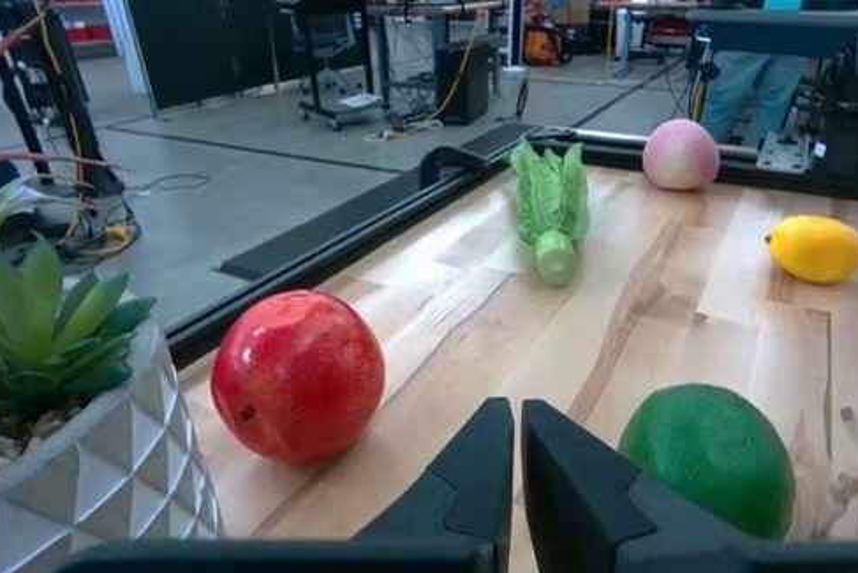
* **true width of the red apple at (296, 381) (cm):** 7.9
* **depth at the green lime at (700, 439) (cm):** 21.2
